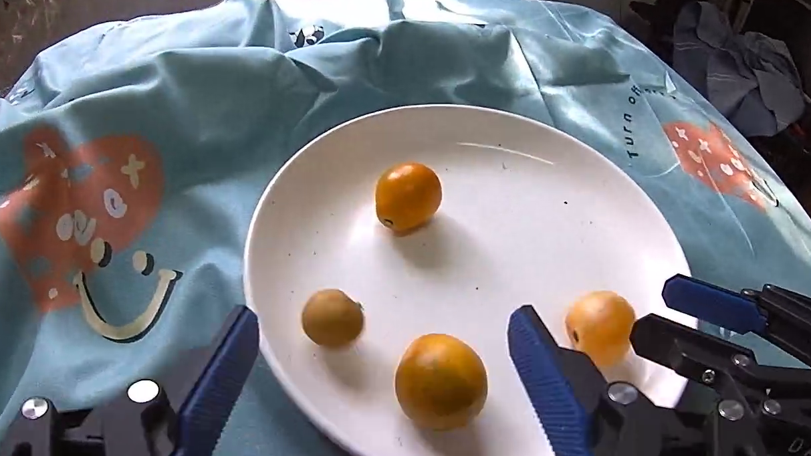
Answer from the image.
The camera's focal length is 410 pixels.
[request] Determine the bigger item in real life: the bigger orange-yellow fruit at (440,381) or the small brownish-yellow fruit at (333,317).
[reply] the bigger orange-yellow fruit
[request] The blue cloth at (128,99) doesn't move. Which way, right or left, does the bigger orange-yellow fruit at (440,381) need to travel in the image to reach it?
[reply] left
[request] To drag the blue cloth at (128,99) across to the bigger orange-yellow fruit at (440,381), does it go up or down in the image?
[reply] down
[request] i want the blue cloth at (128,99) where the small brownish-yellow fruit at (333,317) is. how far left/right, up/down and forward/back in camera terms? Report lengths in cm.
[reply] right 14.5cm, then down 11.8cm, then back 5.4cm
